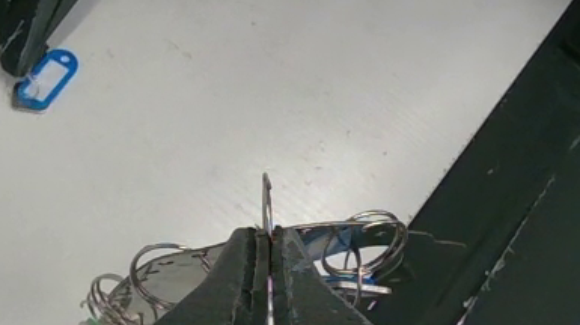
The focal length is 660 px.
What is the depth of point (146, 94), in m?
0.437
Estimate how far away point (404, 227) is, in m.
0.433
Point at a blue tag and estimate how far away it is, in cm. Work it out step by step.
Position in the image: (36, 92)
Endpoints: (20, 107), (72, 55)
Size in the image = √((72 − 20)² + (107 − 55)²) = 74 px
Physical size ≈ 4.9 cm
Depth = focal length × physical size / size in the image = 660 × 4.9 / 74 = 43.7 cm
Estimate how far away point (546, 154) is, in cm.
47.8
